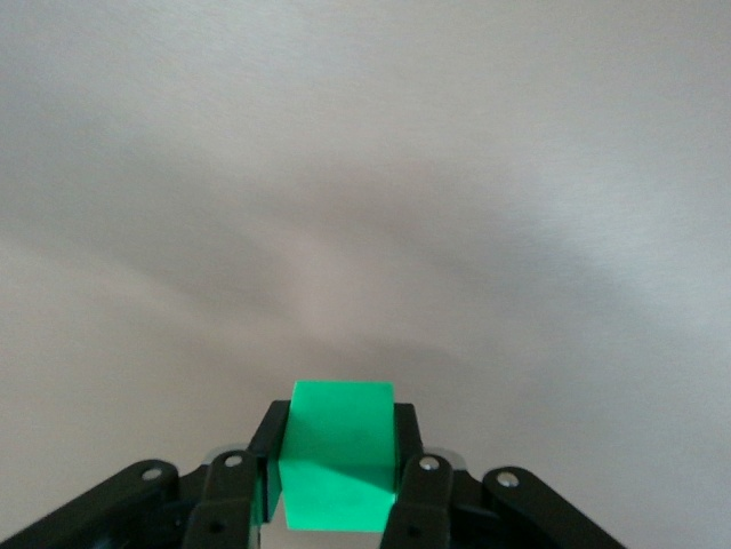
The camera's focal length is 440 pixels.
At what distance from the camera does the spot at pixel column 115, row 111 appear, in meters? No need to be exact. around 0.19 m
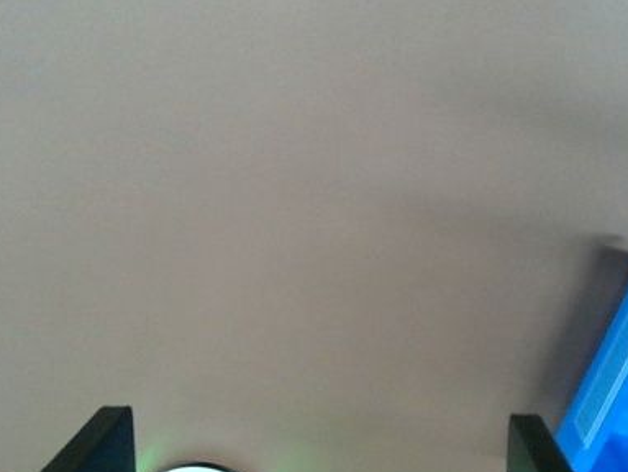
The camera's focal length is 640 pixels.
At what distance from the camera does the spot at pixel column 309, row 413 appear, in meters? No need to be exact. around 0.70 m
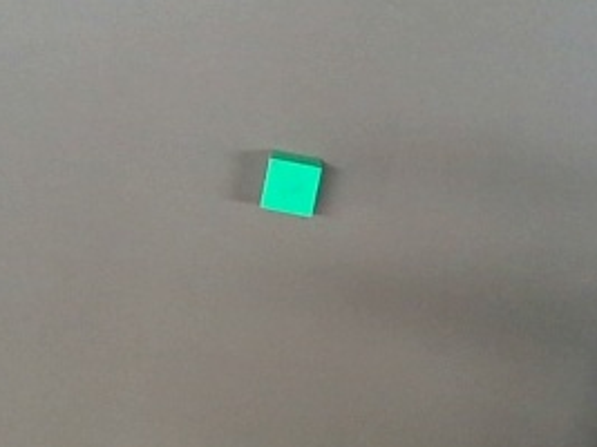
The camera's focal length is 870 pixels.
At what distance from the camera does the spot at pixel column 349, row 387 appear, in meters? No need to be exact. around 0.65 m
